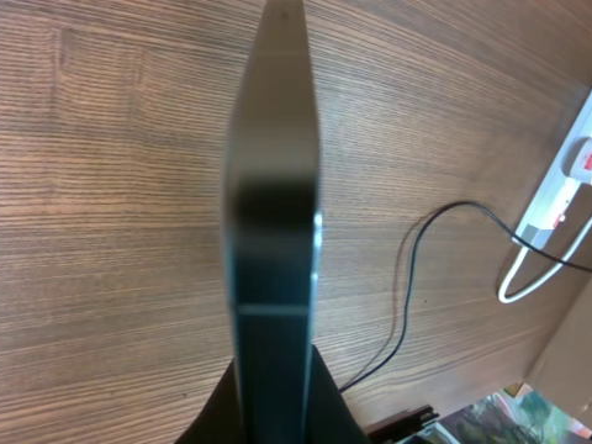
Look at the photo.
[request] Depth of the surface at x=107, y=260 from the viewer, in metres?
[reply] 0.240 metres
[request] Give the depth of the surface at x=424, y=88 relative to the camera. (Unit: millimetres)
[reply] 322 millimetres
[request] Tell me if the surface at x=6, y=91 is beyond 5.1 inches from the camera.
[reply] yes
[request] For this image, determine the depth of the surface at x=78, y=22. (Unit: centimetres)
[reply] 18.0 centimetres
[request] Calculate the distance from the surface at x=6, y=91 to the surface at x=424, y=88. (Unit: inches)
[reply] 11.0 inches
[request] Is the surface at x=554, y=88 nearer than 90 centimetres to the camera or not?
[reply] yes
